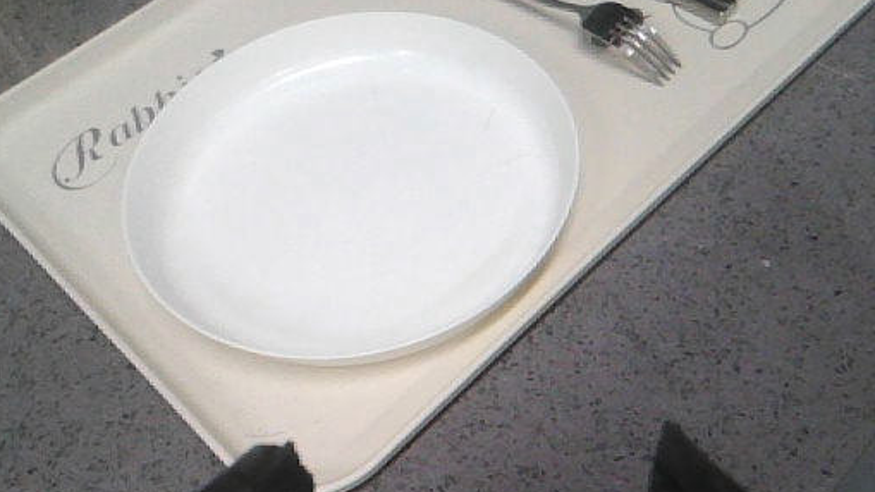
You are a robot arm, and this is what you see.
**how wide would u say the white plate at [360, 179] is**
I'd estimate 18.3 cm.

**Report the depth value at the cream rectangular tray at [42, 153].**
It's roughly 38.7 cm from the lens.

